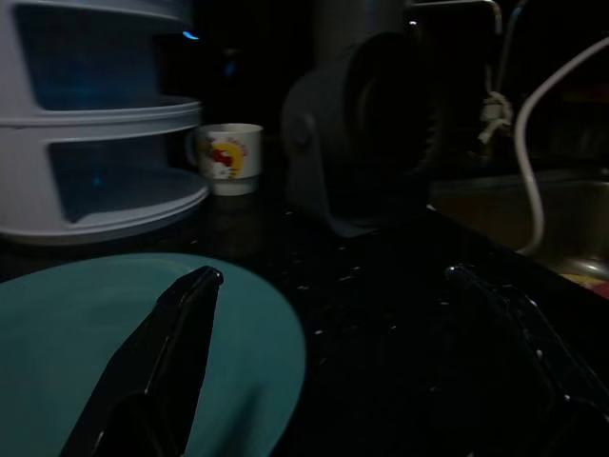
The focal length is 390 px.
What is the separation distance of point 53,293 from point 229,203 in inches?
8.85

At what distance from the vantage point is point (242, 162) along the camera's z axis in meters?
0.468

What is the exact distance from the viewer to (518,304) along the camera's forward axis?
0.273 feet

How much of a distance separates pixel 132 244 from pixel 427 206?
30.4 centimetres

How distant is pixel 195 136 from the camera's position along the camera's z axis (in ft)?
1.539

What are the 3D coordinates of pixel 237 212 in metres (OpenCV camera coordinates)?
(-0.077, -0.013, 0.418)

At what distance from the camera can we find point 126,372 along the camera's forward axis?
0.220 feet

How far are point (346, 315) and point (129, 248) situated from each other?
0.672 ft

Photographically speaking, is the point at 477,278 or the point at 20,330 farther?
the point at 20,330

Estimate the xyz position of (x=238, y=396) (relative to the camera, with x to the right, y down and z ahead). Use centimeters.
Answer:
(-3.1, 7.6, 17.0)

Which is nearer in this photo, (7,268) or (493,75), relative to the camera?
(7,268)

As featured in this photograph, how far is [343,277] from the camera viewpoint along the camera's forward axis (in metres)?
0.289

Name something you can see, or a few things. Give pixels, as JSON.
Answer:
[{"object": "plate", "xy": [57, 353]}]

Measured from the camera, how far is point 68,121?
1.078ft

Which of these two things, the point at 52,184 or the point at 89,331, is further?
the point at 52,184

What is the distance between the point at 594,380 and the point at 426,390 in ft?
0.431

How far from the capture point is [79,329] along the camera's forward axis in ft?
0.710

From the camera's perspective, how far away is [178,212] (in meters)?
0.394
